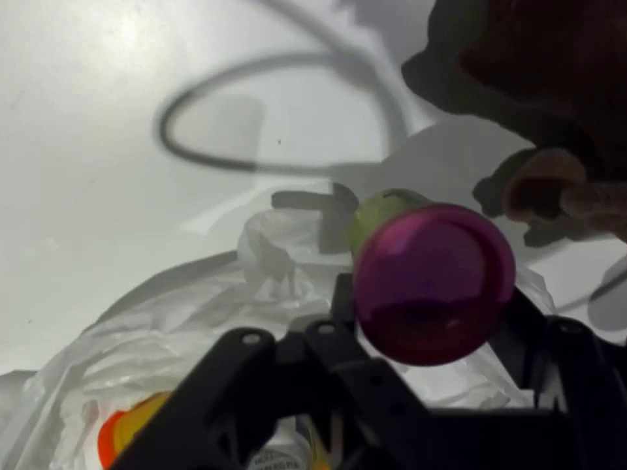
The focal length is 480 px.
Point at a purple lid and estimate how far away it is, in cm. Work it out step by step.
Pixel: (435, 265)
Edge pixels: (434, 204), (434, 364)
Span in pixels = 364 - 204 = 160 px
Physical span: about 5.0 cm
Distance from the camera = focal length * physical span / span in pixels = 480 * 5.0 / 160 = 15.0 cm
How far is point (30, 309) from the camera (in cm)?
25.7
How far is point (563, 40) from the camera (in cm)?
17.4
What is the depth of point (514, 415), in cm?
9.6
